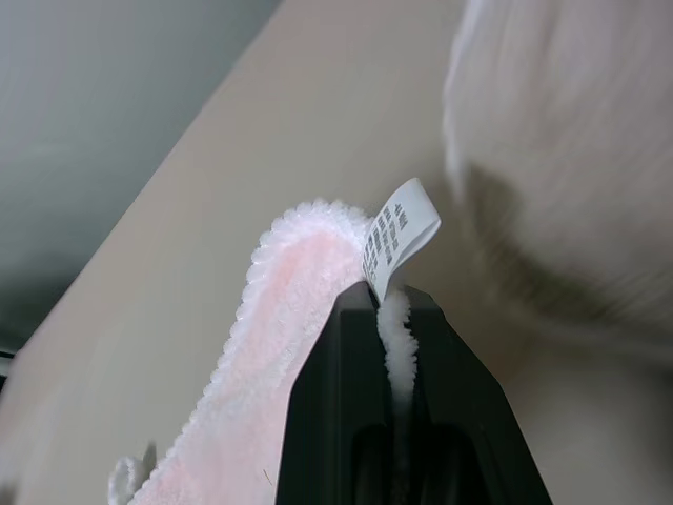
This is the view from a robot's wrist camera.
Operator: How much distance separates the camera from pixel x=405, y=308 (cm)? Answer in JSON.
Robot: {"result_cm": 7.4}
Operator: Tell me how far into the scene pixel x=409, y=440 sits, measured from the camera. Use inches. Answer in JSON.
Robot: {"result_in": 2.4}
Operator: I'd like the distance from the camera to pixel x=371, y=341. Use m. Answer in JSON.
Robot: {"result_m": 0.066}
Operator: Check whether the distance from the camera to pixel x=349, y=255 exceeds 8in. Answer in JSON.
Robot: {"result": false}
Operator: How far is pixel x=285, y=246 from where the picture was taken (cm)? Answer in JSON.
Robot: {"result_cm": 14.5}
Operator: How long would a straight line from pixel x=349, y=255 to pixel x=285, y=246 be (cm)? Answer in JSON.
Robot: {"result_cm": 4.0}
